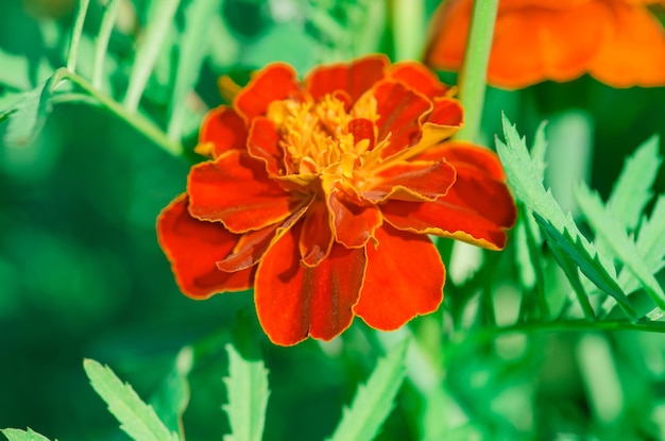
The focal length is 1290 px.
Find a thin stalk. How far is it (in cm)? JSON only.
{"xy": [126, 115], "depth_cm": 17.8}
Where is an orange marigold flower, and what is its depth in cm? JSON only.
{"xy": [333, 197], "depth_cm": 16.2}
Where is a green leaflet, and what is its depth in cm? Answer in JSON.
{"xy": [553, 215], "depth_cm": 14.7}
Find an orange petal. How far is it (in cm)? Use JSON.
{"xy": [460, 210], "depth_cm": 16.6}
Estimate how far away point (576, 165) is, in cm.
22.0
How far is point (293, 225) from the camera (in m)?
0.168
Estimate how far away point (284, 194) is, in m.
0.169
